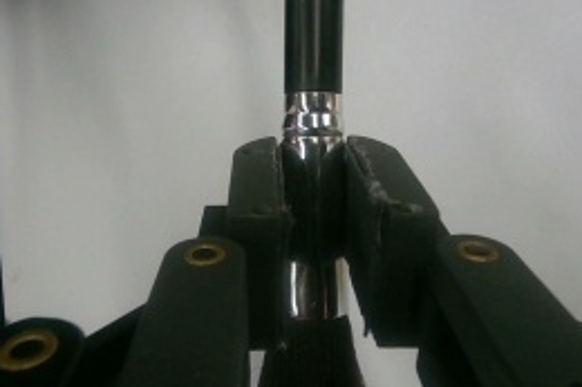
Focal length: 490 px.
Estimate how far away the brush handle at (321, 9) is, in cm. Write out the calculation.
Physical size ≈ 1.0 cm
Opposite edges: (287, 9), (341, 10)
Apparent size = √((341 − 287)² + (10 − 9)²) = 54 px
Distance = focal length × physical size ÷ apparent size = 490 × 1.0 ÷ 54 = 9.1 cm
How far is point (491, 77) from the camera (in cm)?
20.1
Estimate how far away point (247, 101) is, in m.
0.23
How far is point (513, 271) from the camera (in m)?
0.07
